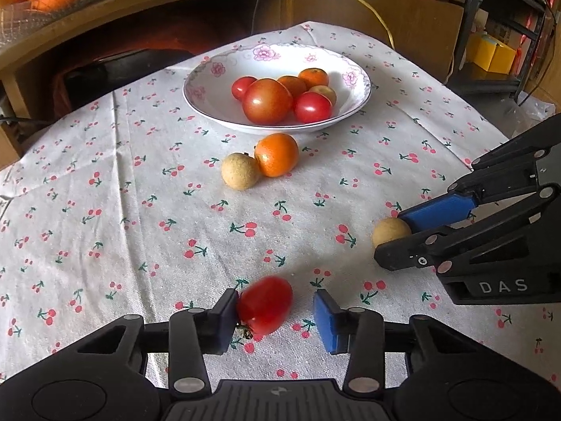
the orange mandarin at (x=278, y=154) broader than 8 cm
no
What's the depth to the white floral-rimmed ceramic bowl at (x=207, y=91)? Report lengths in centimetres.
26.7 cm
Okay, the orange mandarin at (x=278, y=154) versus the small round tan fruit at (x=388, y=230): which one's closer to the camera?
the small round tan fruit
